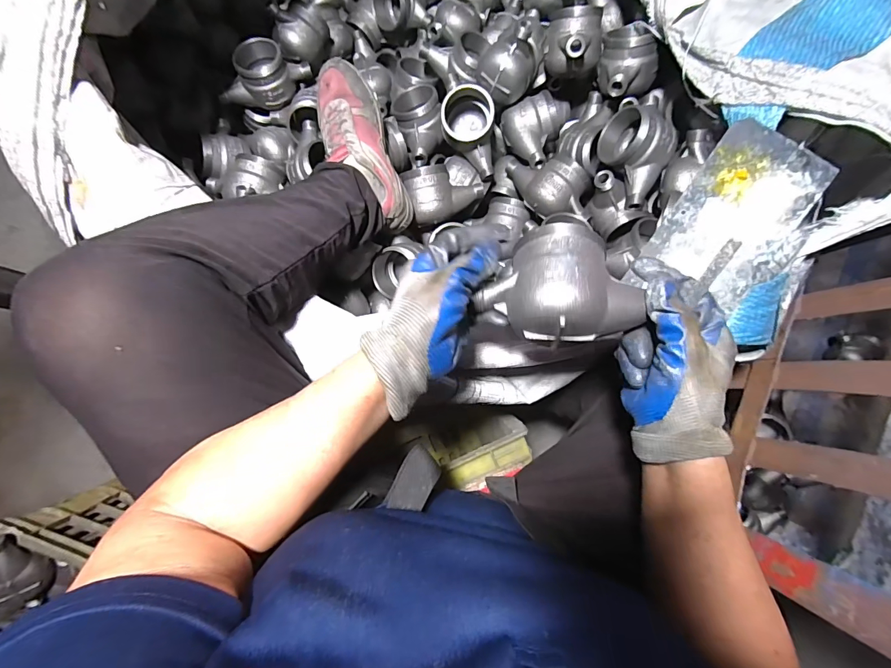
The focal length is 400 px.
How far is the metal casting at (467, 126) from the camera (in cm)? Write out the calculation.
Opposite edges: (483, 88), (481, 179)
Actual size ≈ 15.0 cm
Apparent size = √((483 − 481)² + (179 − 88)²) = 91 px
Depth = focal length × actual size ÷ apparent size = 400 × 15.0 ÷ 91 = 65.9 cm
